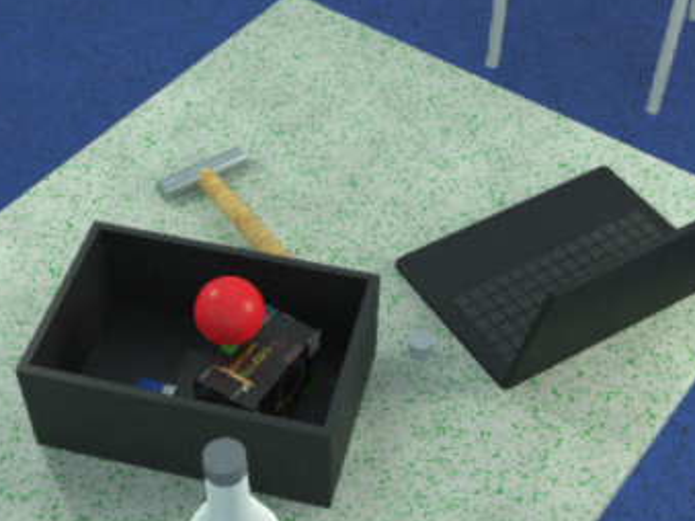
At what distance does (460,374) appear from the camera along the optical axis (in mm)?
1278

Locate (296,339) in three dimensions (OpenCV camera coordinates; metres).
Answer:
(-0.050, 0.077, 1.199)

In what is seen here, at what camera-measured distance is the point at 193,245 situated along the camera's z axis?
123.2 cm

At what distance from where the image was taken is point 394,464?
1.200 meters

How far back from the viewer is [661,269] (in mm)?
1209

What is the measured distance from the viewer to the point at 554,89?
9.242 ft

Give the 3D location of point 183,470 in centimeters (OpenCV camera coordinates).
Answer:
(-15.9, 20.3, 117.7)

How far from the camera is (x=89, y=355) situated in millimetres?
1282

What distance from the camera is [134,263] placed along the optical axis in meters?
1.274

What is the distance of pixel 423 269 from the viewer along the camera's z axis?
4.467 feet

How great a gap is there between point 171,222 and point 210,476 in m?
0.618

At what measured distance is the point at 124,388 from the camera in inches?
43.63

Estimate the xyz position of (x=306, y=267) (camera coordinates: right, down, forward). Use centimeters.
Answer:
(-4.1, 0.7, 121.4)
